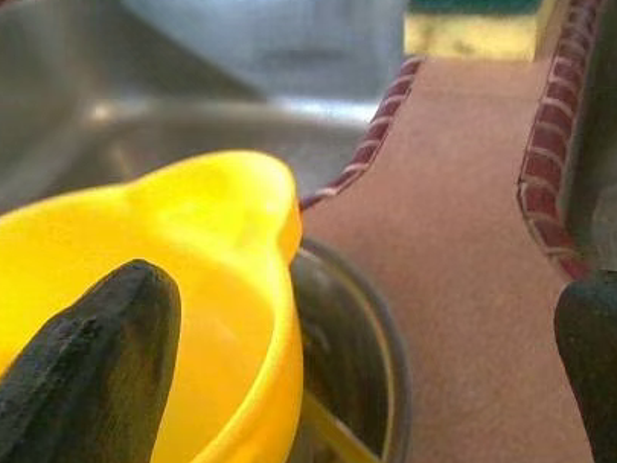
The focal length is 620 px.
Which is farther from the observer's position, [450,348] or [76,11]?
[76,11]

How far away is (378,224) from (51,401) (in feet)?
0.596

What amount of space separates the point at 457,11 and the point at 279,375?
0.819ft

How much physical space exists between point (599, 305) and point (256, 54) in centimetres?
50.2

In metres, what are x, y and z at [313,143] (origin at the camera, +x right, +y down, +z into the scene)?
(0.004, -0.078, 0.556)

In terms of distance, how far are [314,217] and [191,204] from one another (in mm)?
79

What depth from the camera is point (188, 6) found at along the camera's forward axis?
54.4 cm

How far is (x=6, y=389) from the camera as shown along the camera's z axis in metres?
0.063

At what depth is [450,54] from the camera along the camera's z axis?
31.8 cm

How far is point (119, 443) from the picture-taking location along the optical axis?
0.073 meters

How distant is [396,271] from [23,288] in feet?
0.385

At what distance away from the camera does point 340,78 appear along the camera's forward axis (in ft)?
1.747

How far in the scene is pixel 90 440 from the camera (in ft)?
0.208

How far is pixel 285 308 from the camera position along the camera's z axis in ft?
0.413

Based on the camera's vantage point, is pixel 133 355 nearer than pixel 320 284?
Yes

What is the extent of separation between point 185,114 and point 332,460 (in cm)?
50.7

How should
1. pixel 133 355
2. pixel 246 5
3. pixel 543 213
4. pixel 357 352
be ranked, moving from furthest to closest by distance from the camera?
pixel 246 5, pixel 543 213, pixel 357 352, pixel 133 355

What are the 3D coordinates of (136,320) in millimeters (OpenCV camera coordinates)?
(-22, 12, 79)

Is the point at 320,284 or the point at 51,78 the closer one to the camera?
the point at 320,284

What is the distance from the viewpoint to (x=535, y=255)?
0.682 feet

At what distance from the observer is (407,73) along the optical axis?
32.1 cm

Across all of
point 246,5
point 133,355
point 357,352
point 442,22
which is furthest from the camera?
point 246,5

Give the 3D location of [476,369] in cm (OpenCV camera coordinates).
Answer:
(4.9, 4.1, 17.8)
